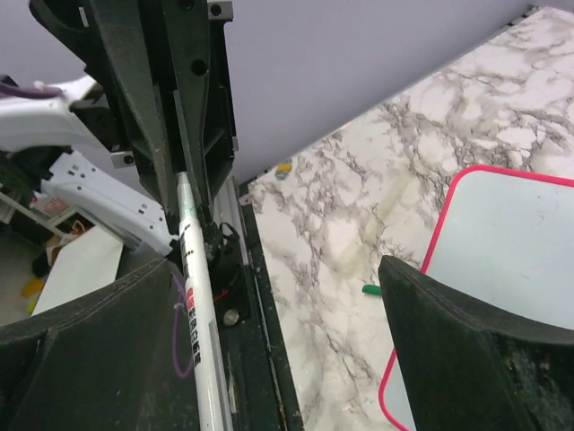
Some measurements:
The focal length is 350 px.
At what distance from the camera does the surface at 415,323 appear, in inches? about 4.2 inches
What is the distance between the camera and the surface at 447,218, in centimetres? about 35.0 centimetres
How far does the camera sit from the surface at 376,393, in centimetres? about 41.6 centimetres
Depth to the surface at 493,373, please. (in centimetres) about 7.1 centimetres
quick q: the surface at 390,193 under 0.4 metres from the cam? nope
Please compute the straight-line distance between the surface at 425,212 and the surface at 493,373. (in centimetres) about 49.4 centimetres
